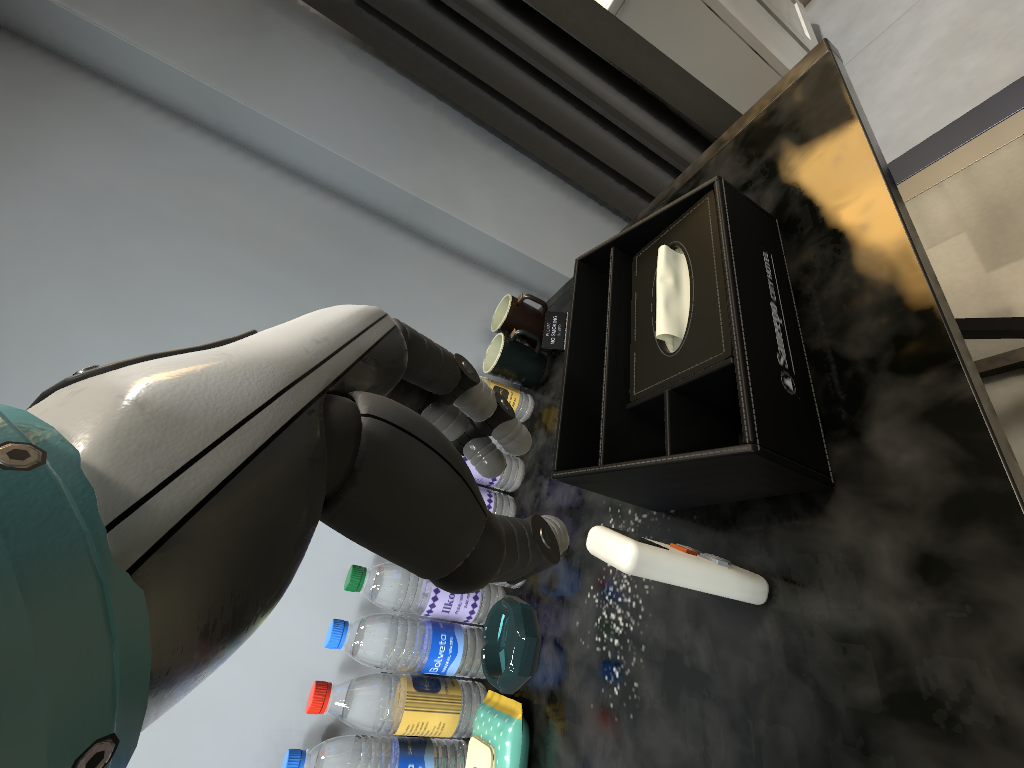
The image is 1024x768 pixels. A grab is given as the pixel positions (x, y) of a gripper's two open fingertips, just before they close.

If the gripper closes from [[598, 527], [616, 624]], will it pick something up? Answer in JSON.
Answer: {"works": false, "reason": "slips"}

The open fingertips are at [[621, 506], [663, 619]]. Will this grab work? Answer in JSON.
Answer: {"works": true}

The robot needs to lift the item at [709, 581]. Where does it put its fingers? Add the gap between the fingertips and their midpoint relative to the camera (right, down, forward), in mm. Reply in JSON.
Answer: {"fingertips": [[633, 587], [648, 523]], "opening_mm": 43, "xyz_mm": [89, 118, 286]}

